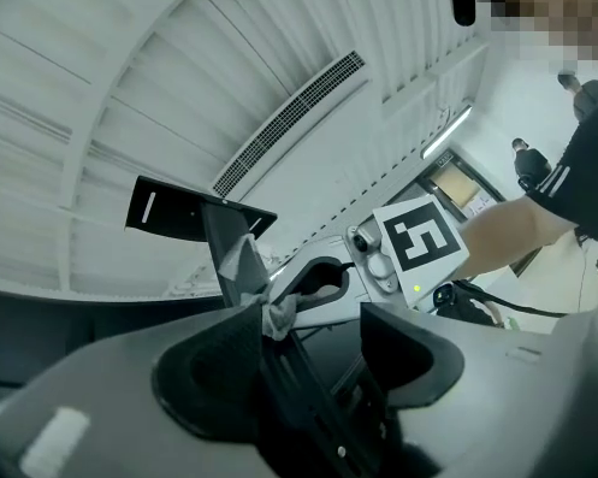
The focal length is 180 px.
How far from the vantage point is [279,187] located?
150.7 cm

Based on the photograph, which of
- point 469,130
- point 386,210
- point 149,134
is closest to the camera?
point 386,210

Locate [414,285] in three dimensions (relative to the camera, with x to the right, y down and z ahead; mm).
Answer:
(90, 39, 127)

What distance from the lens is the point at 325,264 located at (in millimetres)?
192

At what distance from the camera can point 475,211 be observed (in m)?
2.452

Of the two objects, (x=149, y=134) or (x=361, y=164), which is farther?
(x=361, y=164)

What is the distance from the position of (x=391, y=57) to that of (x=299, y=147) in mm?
1304

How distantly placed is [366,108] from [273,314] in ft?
5.155

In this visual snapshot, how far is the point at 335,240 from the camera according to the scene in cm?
19.9

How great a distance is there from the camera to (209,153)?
1.229m

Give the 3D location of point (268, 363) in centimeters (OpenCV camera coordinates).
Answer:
(-3.0, 12.3, 16.4)

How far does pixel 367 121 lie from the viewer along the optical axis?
127.4 centimetres

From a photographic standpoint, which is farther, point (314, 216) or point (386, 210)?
point (314, 216)

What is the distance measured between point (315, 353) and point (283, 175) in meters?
1.310

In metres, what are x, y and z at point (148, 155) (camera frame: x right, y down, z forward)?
(-1.053, -0.542, 0.986)

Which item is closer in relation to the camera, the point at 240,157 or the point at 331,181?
the point at 240,157

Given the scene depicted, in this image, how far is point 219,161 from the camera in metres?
1.334

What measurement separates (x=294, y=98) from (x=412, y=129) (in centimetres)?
225.8

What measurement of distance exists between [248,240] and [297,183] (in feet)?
4.628

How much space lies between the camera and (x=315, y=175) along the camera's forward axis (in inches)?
63.08

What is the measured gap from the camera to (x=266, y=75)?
921 mm

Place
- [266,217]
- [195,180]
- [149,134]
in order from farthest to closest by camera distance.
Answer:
[195,180]
[149,134]
[266,217]

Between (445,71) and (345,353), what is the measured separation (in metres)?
2.728
